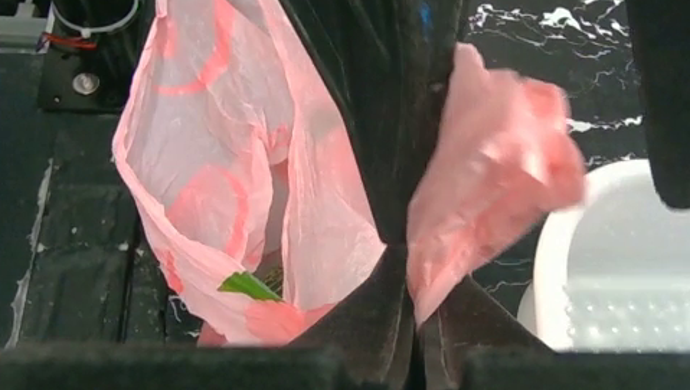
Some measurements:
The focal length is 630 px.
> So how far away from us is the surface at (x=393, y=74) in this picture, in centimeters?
10.5cm.
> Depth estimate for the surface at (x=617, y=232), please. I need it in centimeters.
42.4cm.
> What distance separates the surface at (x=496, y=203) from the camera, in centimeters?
9.3cm.
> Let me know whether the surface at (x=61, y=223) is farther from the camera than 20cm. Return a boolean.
True
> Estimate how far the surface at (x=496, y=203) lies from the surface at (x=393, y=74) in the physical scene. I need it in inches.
1.1in.
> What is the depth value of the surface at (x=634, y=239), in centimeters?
43.9cm.
